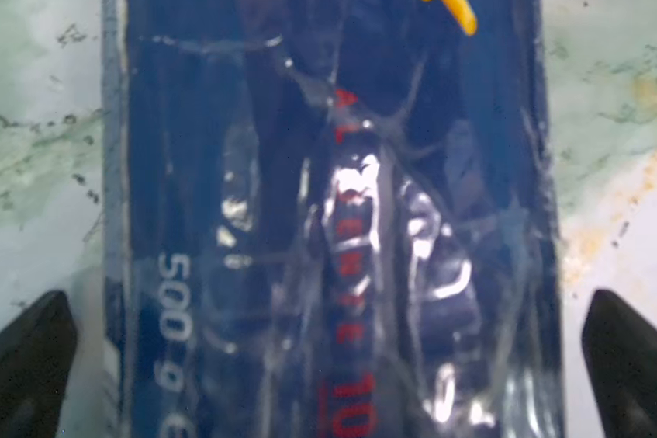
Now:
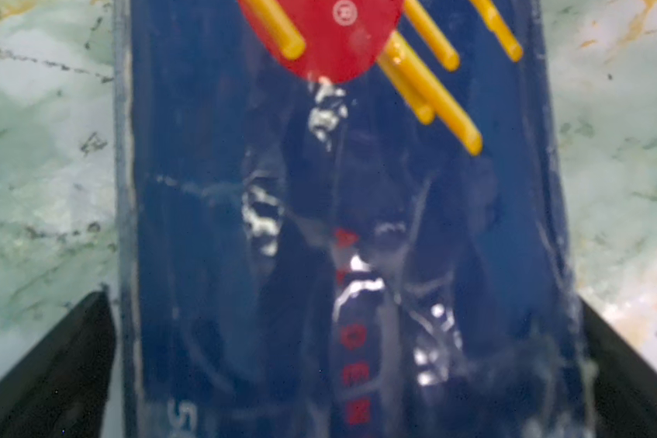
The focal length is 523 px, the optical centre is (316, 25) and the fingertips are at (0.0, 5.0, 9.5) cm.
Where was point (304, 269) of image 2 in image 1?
[303, 125]
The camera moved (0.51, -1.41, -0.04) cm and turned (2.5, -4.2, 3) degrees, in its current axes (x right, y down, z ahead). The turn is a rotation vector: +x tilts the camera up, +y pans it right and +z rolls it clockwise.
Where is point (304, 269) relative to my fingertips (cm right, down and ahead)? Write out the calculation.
Match in image 1: (303, 125)
Lens distortion: small
Without the rotation = (303, 125) rotated by (-2.5, 4.2, -3) degrees = (347, 149)
Shift in y = 149 - 269 = -120 px
Pixels from centre = 149 - 25 = 124 px
Depth = (focal length * move down - pixels from centre * move ahead) / shift = (523 * (-1.41) - 124 * (-0.04)) / (-120) = (-737.43 - (-4.96)) / (-120) = -732.47 / (-120) = 6.1 cm
Right of the camera ≈ -0.1 cm
Down from the camera ≈ 2.7 cm
From the fingertips = (right, down, depth) - fingertips = (-0.1, 2.7, 6.1) - (0.0, 5.0, 9.5) = (-0.1, -2.3, -3.4) cm
Would closing now pinch that exact spot? no
